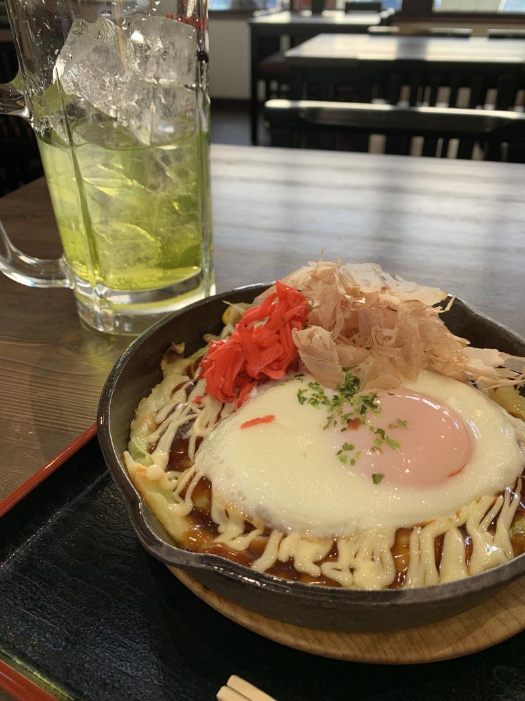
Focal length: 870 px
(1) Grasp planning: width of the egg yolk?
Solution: 1.8 inches
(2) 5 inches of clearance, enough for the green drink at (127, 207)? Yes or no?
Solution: yes
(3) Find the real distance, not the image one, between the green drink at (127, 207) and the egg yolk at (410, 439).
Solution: 6.3 inches
